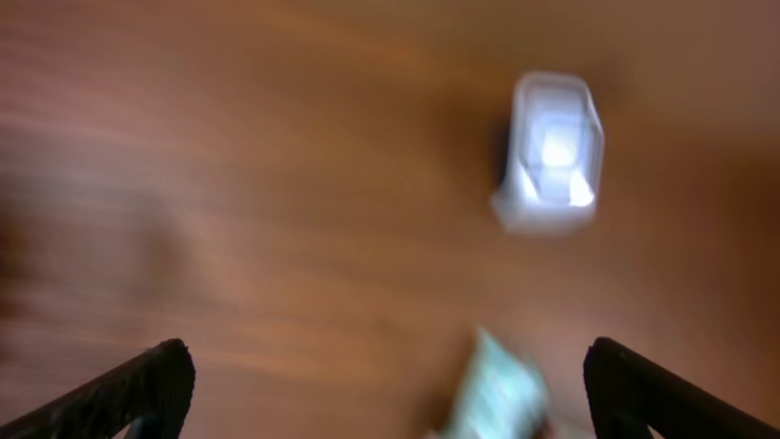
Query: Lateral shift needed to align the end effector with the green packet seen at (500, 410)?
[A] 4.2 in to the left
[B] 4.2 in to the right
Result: B
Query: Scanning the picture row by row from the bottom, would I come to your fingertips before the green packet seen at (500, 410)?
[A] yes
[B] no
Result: B
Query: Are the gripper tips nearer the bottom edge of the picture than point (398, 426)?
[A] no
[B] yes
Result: A
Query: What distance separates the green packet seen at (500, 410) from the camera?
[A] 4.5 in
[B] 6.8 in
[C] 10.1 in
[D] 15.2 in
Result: D
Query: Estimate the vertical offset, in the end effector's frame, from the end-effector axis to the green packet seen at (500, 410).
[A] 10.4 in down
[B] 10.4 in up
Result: A
